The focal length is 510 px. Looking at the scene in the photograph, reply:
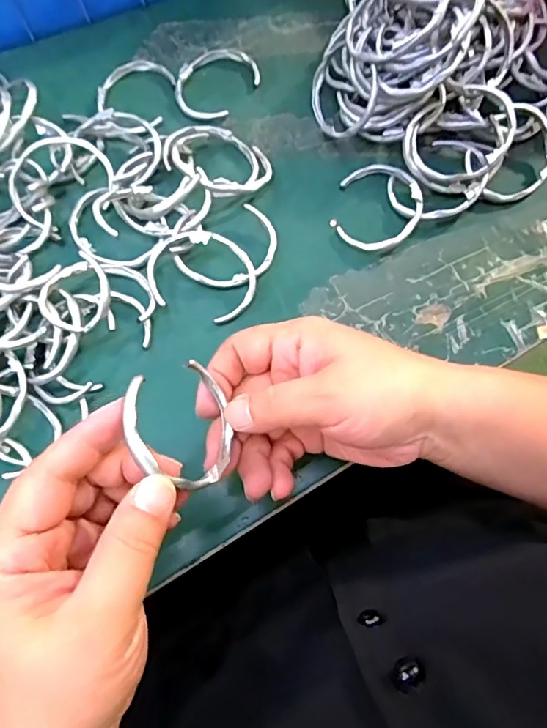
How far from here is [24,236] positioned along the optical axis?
1.100 feet

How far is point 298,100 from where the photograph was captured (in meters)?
0.376

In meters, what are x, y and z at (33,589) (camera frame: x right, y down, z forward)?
(-0.082, 0.077, 0.172)

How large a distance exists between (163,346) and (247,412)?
0.104 meters

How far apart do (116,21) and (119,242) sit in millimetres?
209

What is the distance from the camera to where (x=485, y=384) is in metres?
0.240

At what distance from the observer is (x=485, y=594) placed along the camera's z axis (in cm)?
20.5

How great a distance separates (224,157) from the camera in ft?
1.193

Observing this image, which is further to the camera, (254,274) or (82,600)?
(254,274)

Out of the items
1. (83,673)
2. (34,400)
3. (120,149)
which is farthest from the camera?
(120,149)

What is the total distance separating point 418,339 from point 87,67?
332 millimetres

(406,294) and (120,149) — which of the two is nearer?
(406,294)

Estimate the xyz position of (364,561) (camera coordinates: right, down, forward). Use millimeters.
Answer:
(53, 115, 296)

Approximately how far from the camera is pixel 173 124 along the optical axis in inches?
14.91

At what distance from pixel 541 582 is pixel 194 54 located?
1.357 ft

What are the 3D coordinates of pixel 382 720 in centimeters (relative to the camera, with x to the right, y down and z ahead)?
(3.6, 11.9, 17.0)

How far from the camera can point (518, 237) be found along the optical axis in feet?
1.099

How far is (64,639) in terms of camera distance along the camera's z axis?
166mm

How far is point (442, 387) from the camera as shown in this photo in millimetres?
233

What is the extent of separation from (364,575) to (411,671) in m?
0.093

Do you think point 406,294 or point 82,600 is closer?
point 82,600

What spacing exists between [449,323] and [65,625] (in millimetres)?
257

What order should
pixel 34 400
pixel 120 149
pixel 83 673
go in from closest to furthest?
pixel 83 673 → pixel 34 400 → pixel 120 149
